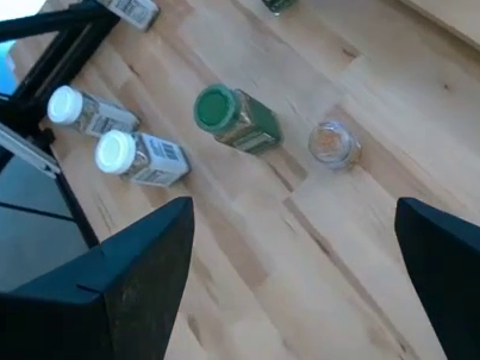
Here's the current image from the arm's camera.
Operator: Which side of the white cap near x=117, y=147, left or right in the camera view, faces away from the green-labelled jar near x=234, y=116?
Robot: left
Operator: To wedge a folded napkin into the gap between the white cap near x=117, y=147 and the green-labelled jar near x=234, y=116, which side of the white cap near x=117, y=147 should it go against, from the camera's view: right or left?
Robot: right
